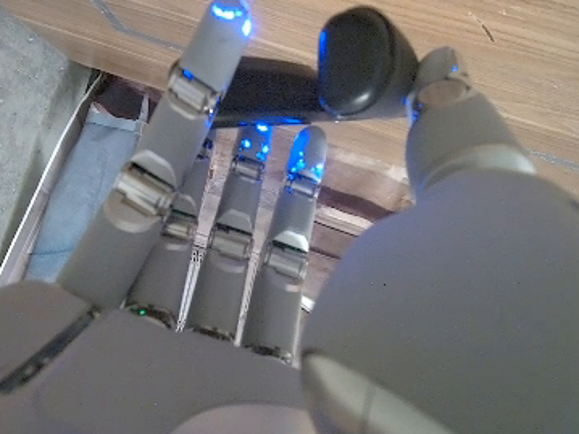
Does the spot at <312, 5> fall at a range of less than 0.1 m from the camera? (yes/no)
no
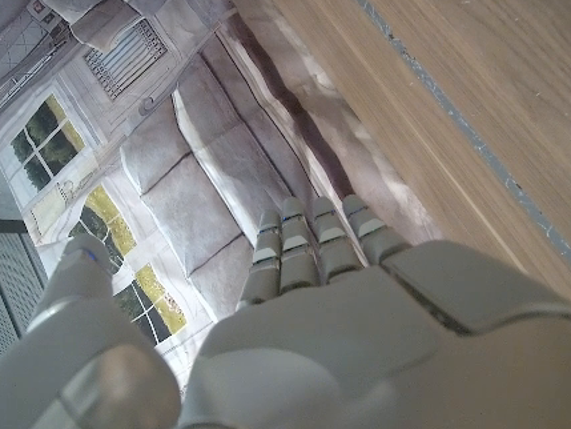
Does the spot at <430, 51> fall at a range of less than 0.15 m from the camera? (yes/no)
no
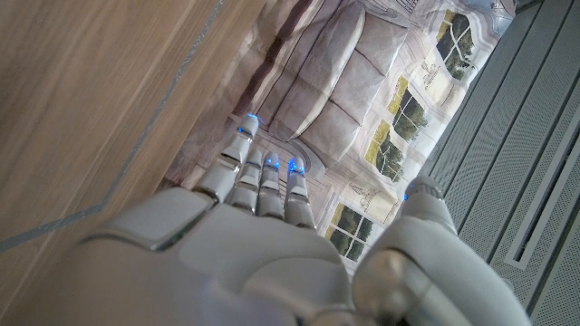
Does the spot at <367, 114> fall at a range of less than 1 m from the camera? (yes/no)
yes
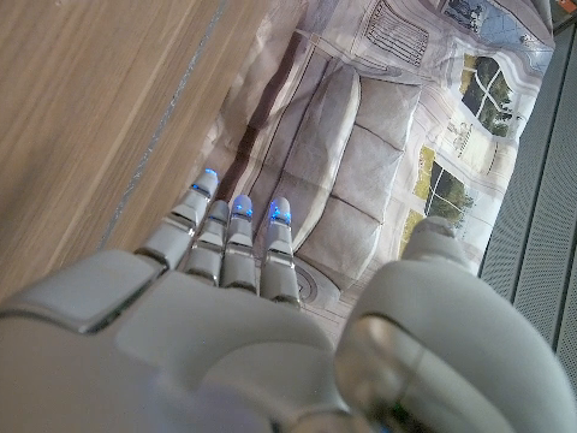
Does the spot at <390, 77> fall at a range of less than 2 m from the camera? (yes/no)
yes
